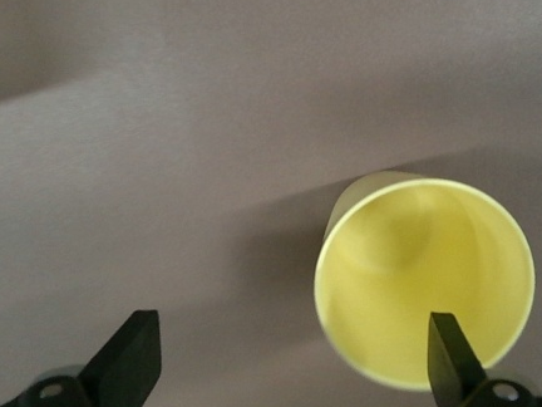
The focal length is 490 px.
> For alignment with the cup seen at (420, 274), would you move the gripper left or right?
For alignment with the cup seen at (420, 274), the direction of travel is right.
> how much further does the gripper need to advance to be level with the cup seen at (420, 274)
The remaining forward travel before the fingers are even with the cup seen at (420, 274) is 2.9 inches.
